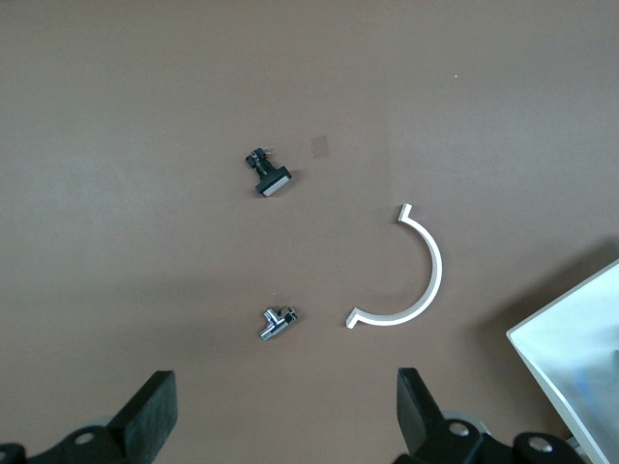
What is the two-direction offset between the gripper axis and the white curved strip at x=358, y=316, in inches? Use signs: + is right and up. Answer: [+3.0, -3.4]
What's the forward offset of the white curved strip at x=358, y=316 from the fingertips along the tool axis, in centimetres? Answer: 36.7
